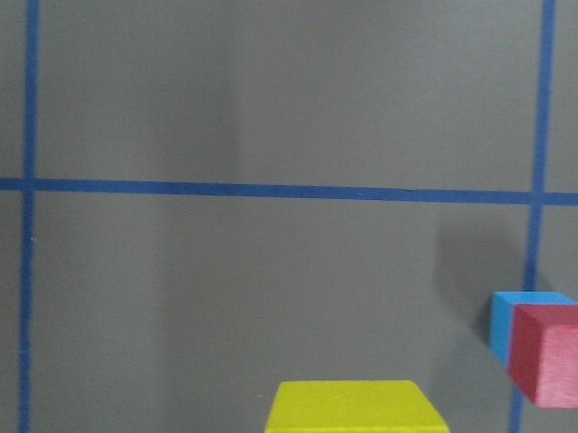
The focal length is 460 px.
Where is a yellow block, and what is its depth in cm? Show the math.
Pixel: (306, 406)
Edges: (270, 415), (439, 415)
Apparent size = 439 - 270 = 169 px
Real size ≈ 5.2 cm
Depth = focal length × real size / apparent size = 460 × 5.2 / 169 = 14.2 cm
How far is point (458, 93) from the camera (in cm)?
31.8
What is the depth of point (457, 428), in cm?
34.2
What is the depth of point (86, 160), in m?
0.326
